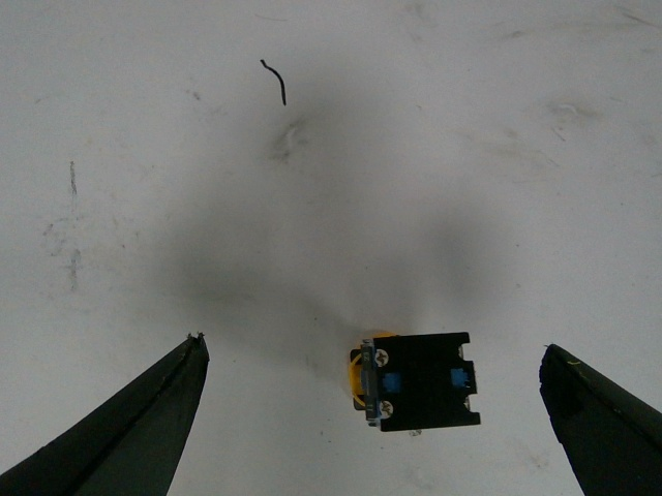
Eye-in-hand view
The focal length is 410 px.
Input: If I'm looking through this camera, how far away is the spot at pixel <304, 65>?
Output: 24.4 centimetres
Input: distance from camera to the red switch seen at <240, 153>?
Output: I don't see the red switch anywhere in the frame.
Input: Is the spot at pixel <588, 227> nearer the camera than the spot at pixel <35, 427>, or is it the reverse?
Output: the spot at pixel <35, 427>
